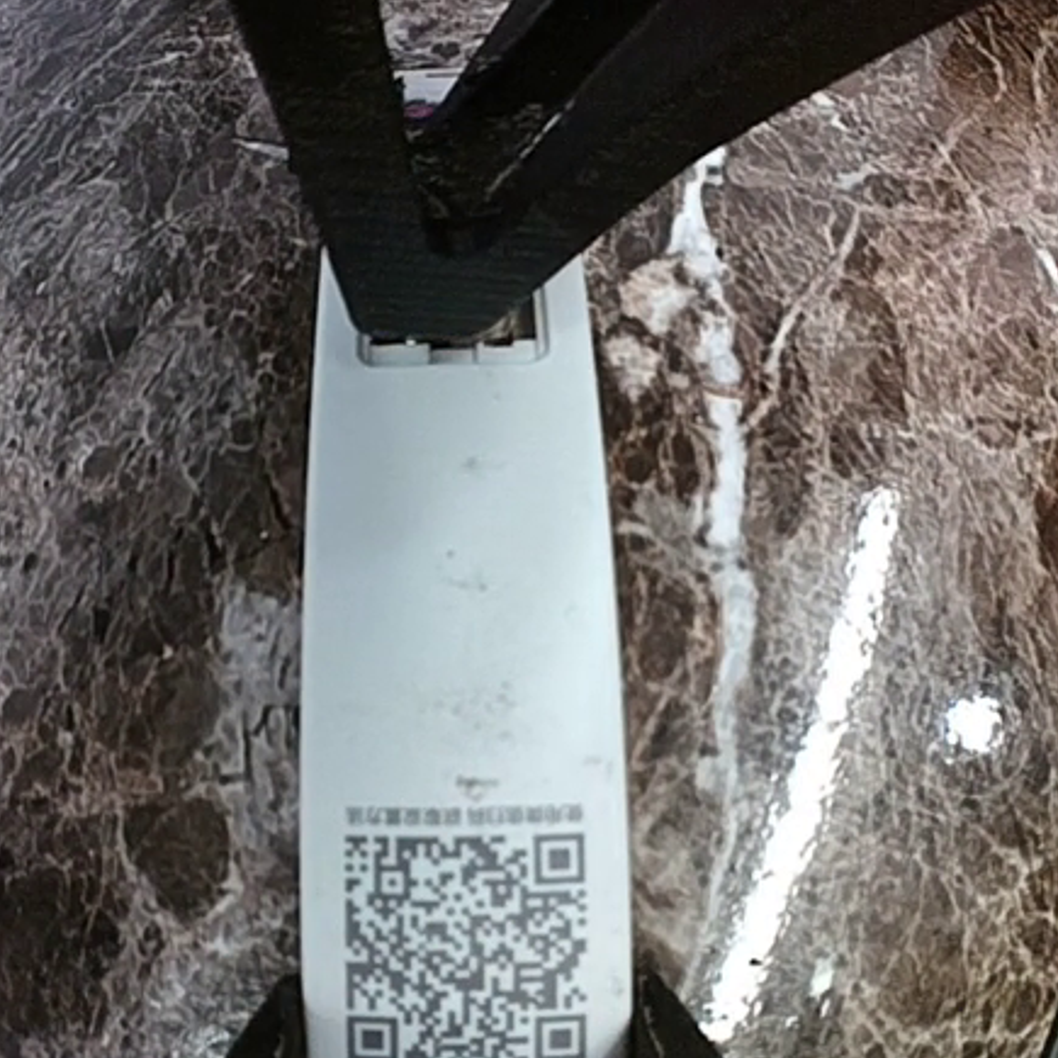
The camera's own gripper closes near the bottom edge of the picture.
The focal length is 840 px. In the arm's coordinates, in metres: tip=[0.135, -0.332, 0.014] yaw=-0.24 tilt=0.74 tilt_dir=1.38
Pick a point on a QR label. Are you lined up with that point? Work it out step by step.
QR label: at (465, 942)
Spot straight below the gripper: (471, 1009)
Offset right in the image ≈ 0.000 m
Offset up in the image ≈ 0.010 m
Image right, in the arm's axes = (cos(yaw), sin(yaw)) = (cos(-0.24), sin(-0.24)) = (0.971, -0.238)
Image up, in the arm's axes = (-sin(yaw), cos(yaw)) = (0.238, 0.971)
Move = offset right × image right + offset up × image up = 0.000 × (0.971, -0.238) + 0.010 × (0.238, 0.971) = (0.002, 0.010) m
New position = tip + move = (0.135, -0.332) + (0.002, 0.010) = (0.137, -0.322) m
Distance to move = √(0.002² + 0.010²) = 0.010 m
Lined up (within 0.02 m)? 0.010 < 0.02, so yes
